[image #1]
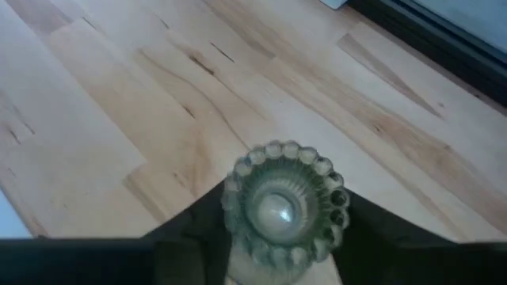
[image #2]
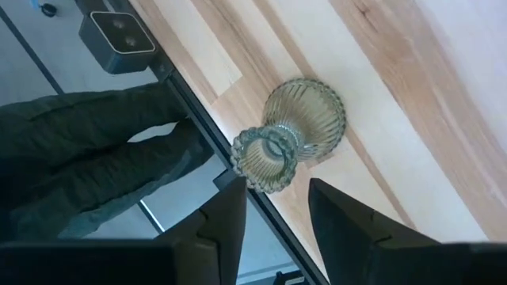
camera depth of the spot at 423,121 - 6.8 inches
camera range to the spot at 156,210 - 70.2 inches
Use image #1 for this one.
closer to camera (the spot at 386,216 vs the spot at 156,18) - the spot at 386,216
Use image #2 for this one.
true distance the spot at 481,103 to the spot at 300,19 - 5.1 inches
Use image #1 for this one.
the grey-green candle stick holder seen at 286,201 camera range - 3.2 inches
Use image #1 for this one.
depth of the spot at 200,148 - 7.1 inches
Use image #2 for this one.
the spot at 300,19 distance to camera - 7.3 inches
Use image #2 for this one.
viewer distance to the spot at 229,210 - 2.9 inches
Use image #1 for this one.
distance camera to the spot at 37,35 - 8.6 inches
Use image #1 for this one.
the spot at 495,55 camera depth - 7.9 inches
